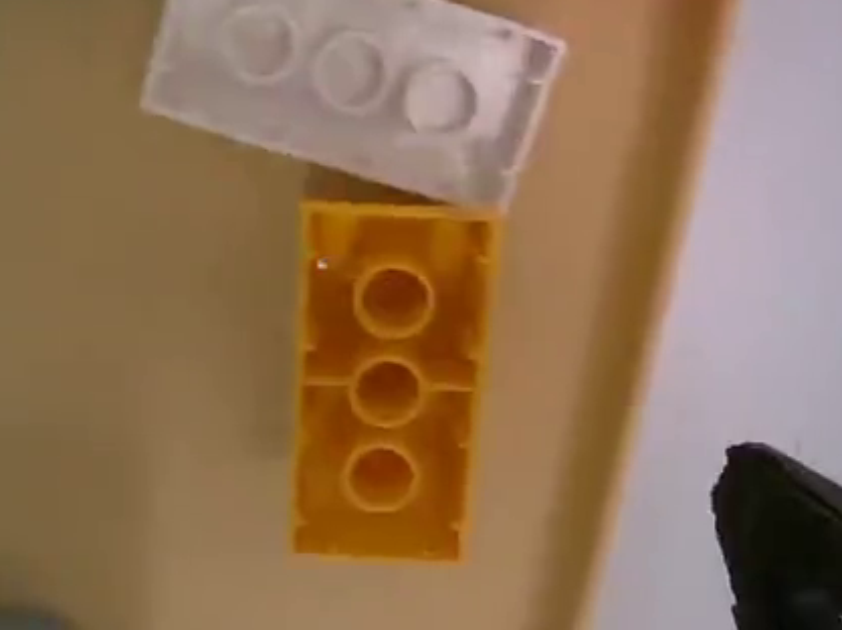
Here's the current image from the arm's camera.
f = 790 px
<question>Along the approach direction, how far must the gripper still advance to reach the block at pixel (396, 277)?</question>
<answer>Approx. 4.6 cm.</answer>
